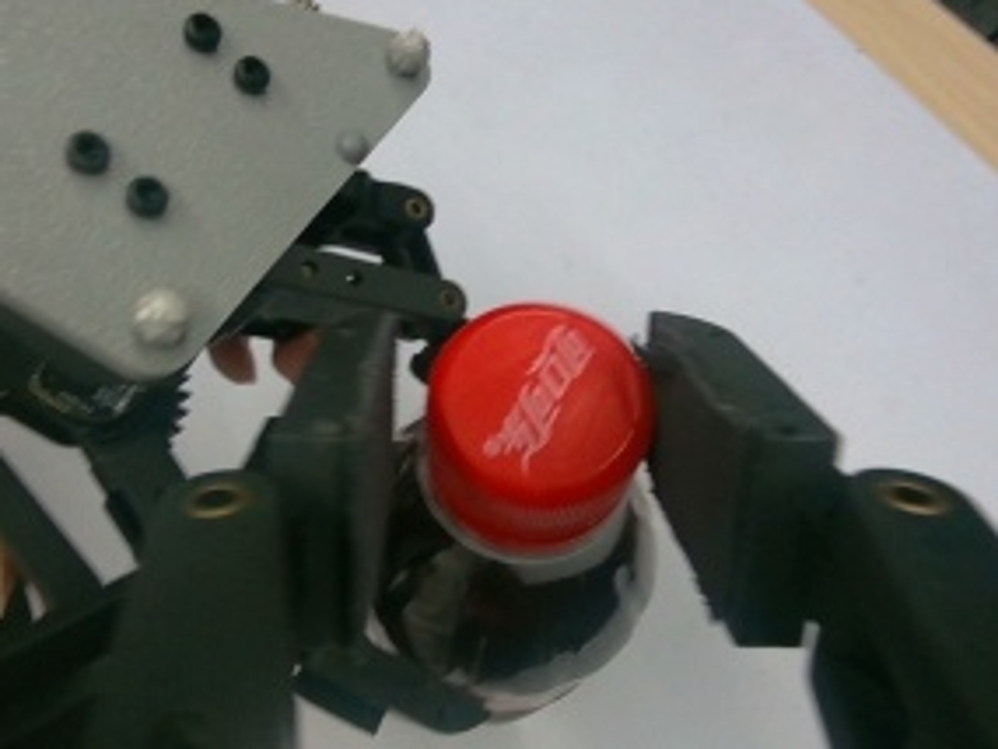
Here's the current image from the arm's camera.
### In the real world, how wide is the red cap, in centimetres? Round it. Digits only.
3

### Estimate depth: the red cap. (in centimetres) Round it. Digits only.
10

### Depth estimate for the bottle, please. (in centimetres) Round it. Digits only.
11

